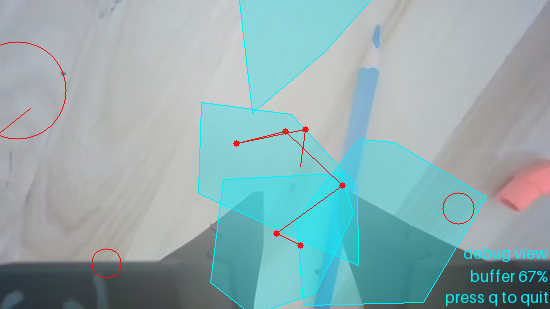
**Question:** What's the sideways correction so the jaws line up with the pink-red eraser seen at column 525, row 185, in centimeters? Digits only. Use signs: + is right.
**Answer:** 9

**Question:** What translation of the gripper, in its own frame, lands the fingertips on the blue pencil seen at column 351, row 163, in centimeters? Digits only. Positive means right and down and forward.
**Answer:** [2, -2, 1]

